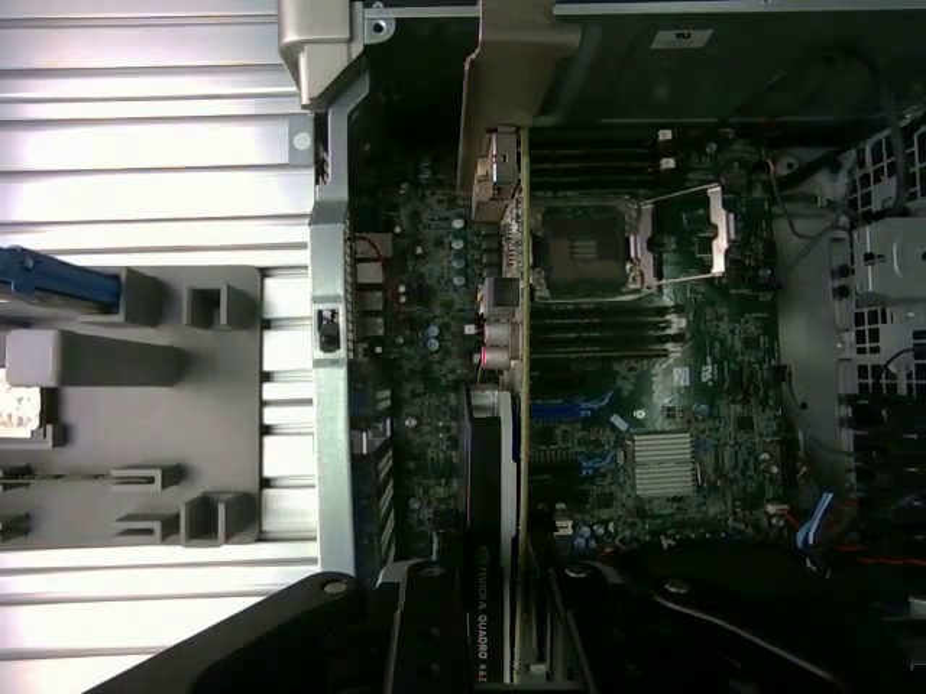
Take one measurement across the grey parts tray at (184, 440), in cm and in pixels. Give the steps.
Actual span ≈ 16.9 cm
Edges: (130, 305), (130, 544)
Span in pixels = 544 - 305 = 239 px
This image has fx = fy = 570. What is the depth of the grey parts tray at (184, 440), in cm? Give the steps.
Distance = focal length · actual span / span in pixels = 570 · 16.9 / 239 = 40.3 cm
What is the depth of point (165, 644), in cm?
42.3
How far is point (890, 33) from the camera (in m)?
0.309
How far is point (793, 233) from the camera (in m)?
0.405
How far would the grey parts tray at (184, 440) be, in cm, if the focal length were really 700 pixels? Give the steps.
Distance = focal length · actual span / span in pixels = 700 · 16.9 / 239 = 49.5 cm
